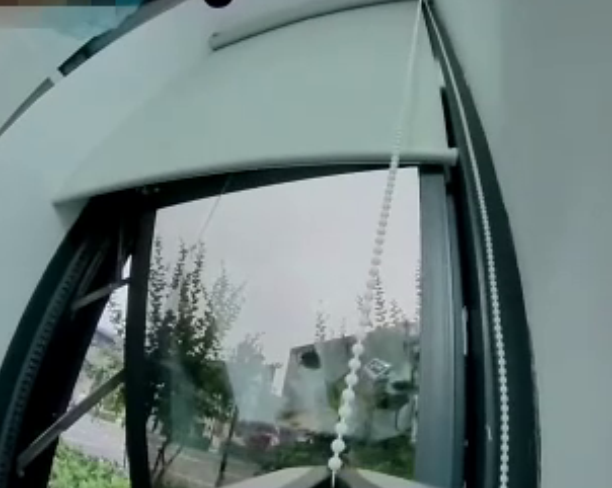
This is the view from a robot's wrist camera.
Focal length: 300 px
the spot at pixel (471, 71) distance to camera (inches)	15.9
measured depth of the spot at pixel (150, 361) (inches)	23.7
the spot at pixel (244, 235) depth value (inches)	24.1
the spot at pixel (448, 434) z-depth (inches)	7.2
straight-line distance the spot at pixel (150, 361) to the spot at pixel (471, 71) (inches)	30.9
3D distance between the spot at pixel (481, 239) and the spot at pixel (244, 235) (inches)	18.0
